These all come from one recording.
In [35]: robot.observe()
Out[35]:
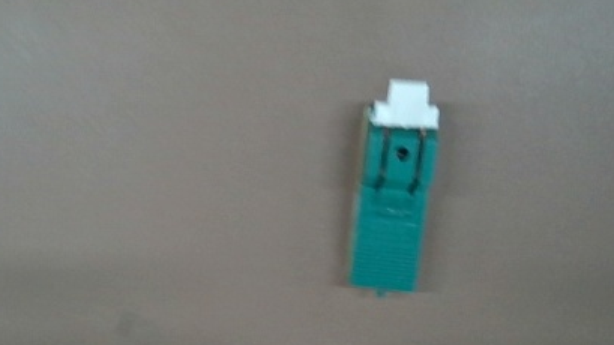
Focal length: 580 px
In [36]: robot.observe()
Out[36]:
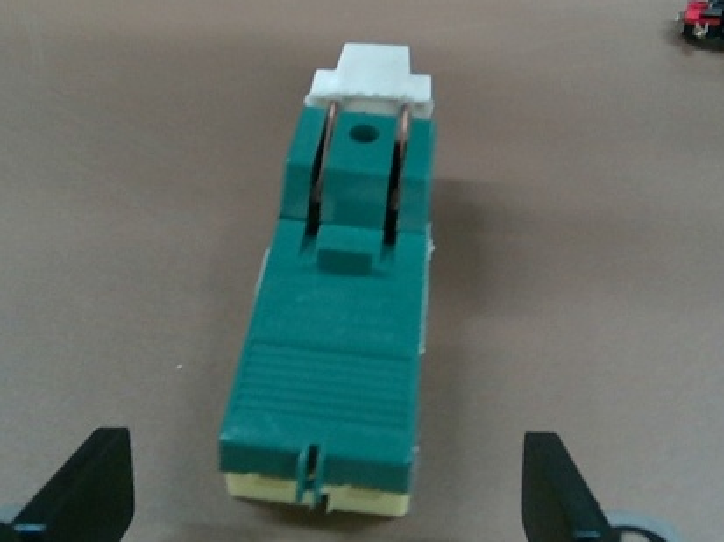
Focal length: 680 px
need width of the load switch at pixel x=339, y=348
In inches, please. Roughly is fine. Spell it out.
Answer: Two inches.
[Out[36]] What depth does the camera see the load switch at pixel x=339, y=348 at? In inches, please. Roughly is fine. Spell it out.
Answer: Six inches.
